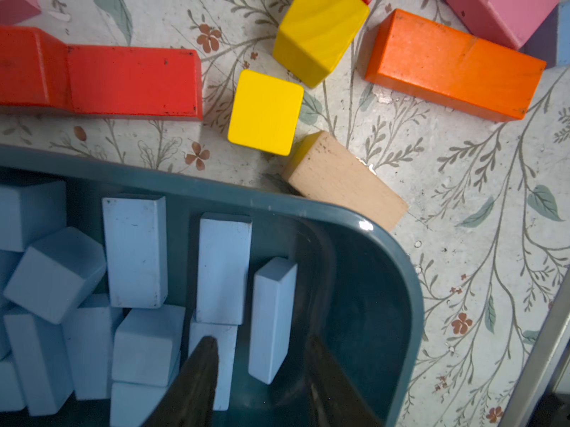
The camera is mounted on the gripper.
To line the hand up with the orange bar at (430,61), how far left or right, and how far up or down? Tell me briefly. Adjust 8.2cm to the right and 9.7cm up.
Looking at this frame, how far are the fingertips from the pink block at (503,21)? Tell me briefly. I'd put it at 18.3cm.
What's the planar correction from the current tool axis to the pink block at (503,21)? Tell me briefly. Go 11.8cm to the right and 11.3cm up.
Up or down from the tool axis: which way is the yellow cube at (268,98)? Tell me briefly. Go up.
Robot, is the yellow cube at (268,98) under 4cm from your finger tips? No
